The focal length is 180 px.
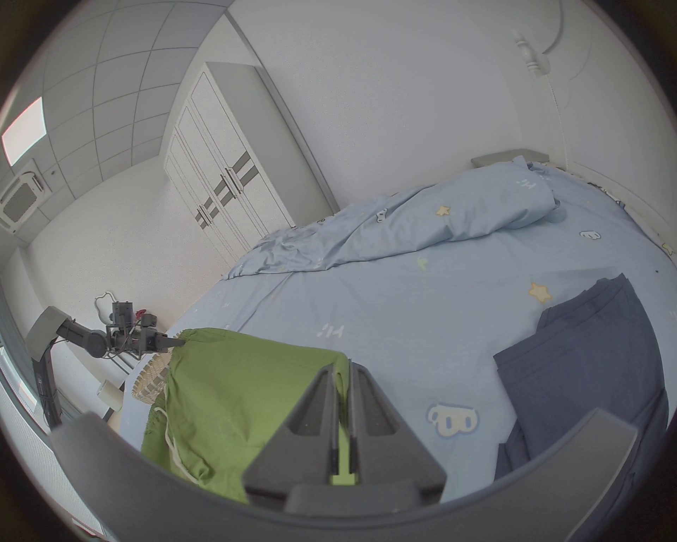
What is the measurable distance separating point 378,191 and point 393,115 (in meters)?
0.575

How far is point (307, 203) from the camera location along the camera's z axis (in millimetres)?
1414

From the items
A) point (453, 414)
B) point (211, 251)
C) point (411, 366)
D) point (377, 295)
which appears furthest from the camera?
point (211, 251)

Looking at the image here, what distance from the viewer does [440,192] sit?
0.434 metres

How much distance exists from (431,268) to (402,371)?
0.207 metres

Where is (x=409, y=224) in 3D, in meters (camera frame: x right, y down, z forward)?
(0.178, -0.115, 0.421)

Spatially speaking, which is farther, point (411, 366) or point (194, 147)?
point (194, 147)

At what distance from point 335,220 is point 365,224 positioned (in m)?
0.214

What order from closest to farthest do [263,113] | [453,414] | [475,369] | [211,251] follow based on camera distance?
[453,414], [475,369], [263,113], [211,251]

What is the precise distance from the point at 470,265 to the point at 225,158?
1651 millimetres

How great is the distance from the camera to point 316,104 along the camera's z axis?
1.102 m

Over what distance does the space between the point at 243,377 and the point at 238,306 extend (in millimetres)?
460

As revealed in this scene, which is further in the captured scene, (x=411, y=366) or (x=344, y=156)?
(x=344, y=156)

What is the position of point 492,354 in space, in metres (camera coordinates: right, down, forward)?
(0.177, 0.094, 0.157)

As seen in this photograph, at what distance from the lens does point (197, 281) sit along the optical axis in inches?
95.11

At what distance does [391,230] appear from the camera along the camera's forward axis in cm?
44.5

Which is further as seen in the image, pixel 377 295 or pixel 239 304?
pixel 239 304

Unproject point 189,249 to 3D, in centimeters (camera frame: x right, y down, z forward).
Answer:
(-216.5, -31.9, 222.5)

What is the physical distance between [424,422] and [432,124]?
145.2 cm

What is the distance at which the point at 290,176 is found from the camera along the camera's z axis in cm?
128.8

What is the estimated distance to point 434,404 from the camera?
0.495ft

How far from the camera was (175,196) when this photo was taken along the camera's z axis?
179.6 centimetres

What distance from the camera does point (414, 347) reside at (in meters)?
0.220
